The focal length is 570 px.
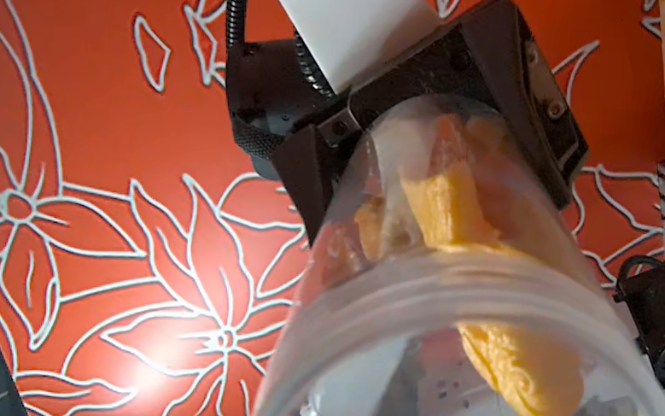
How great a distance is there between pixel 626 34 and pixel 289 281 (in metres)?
0.54

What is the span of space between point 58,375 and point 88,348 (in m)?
0.06

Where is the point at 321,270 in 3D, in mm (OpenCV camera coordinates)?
(-1, 10, 106)

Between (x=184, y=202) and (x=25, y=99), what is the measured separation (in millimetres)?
213

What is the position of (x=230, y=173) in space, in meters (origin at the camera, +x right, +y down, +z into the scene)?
(-0.120, -0.044, 0.792)

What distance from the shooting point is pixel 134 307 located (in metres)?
0.87

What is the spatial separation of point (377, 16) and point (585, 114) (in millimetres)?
586

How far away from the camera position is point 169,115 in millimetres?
781

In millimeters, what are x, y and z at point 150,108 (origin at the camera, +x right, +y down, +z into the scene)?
(-213, -118, 781)

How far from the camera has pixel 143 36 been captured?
756 mm

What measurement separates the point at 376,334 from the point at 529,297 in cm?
2.1

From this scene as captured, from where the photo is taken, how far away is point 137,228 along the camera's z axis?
83.1cm

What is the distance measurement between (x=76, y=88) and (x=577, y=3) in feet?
2.05

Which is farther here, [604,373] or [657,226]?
[657,226]

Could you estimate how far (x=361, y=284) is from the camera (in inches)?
3.42

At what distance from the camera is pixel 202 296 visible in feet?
2.79

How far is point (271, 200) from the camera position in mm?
795

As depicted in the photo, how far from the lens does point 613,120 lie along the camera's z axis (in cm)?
69.7

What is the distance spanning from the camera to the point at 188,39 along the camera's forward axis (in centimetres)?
74.9

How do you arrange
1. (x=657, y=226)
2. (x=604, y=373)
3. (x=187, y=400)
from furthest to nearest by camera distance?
(x=187, y=400), (x=657, y=226), (x=604, y=373)

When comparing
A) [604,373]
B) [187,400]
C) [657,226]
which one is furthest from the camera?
[187,400]

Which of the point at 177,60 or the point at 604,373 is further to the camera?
the point at 177,60
